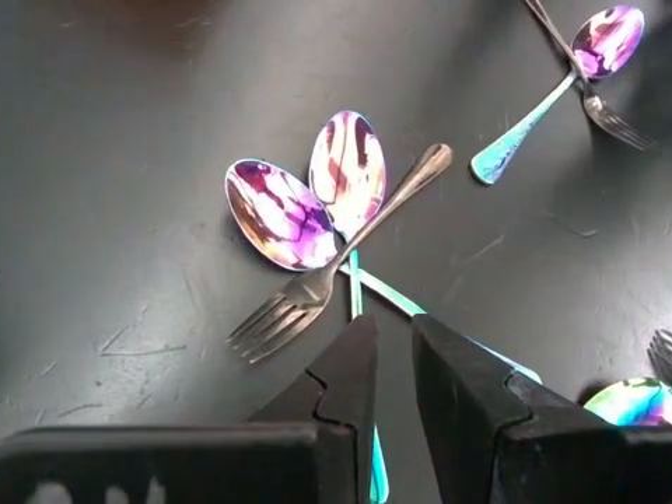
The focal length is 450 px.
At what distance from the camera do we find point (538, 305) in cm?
26.9

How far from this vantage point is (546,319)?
0.880ft

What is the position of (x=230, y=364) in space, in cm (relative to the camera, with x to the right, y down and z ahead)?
(-5.0, 5.4, 21.7)

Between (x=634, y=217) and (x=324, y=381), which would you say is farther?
(x=634, y=217)

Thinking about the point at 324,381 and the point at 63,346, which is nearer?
the point at 324,381

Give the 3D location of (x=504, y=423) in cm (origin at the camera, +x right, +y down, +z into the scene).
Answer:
(2.2, 2.2, 5.8)

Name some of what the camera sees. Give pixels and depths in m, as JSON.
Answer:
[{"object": "fork", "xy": [310, 289], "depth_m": 0.235}]

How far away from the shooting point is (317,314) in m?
0.233

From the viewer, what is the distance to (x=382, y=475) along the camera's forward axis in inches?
8.59

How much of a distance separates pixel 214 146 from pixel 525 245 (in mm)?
194

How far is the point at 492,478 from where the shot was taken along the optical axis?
6.1cm

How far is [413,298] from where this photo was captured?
0.250 m

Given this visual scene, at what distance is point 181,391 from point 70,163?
0.123 m

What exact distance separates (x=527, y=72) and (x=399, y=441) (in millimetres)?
269

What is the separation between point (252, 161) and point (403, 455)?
0.535ft

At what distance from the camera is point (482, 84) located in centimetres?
31.0

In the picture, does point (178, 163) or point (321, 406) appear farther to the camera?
point (178, 163)

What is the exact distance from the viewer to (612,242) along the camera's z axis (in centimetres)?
29.9
